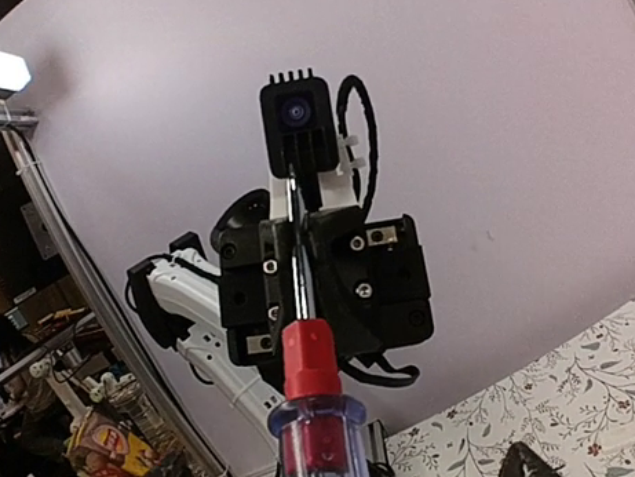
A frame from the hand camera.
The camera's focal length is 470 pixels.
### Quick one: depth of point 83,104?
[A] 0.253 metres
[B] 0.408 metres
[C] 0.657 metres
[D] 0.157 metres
C

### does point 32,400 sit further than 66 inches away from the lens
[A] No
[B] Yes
B

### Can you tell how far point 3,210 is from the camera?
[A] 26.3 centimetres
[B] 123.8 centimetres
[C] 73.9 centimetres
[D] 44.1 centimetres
C

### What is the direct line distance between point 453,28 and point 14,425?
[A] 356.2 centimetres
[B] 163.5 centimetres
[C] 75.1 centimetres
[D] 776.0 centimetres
A

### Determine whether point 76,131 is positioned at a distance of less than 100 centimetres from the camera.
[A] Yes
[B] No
A

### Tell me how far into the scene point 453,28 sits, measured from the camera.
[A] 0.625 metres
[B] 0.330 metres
A

